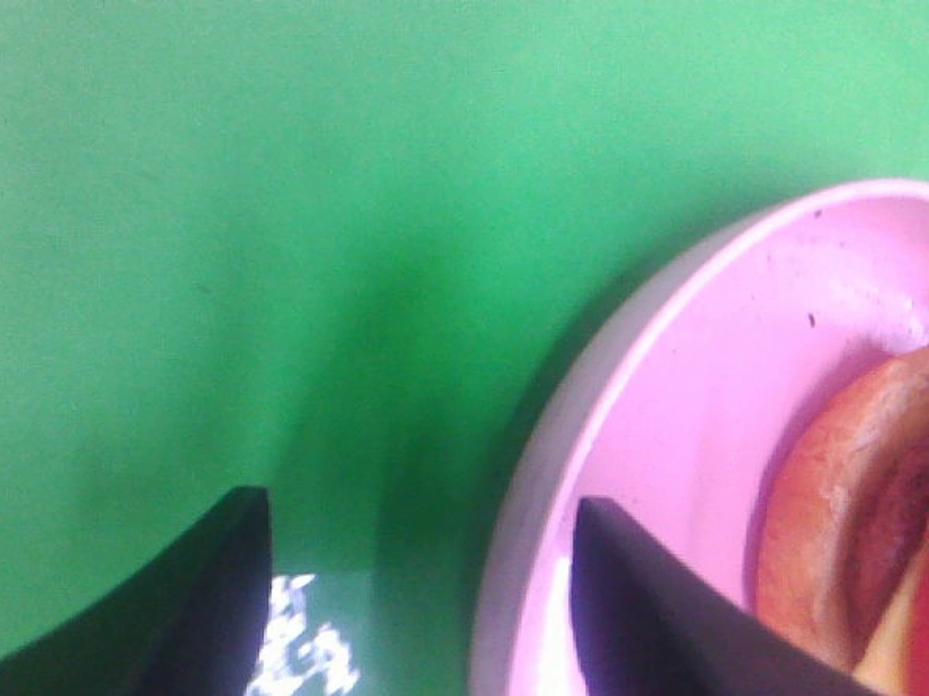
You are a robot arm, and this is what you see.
lateral correction for the burger at 850,545: Right
jaw tips to the pink plate at 631,467 forward along the approach axis: 42 mm
fingertip-to-pink plate at 631,467 lateral offset: Right: 43 mm
the burger at 850,545 approach depth from the jaw tips: 42 mm
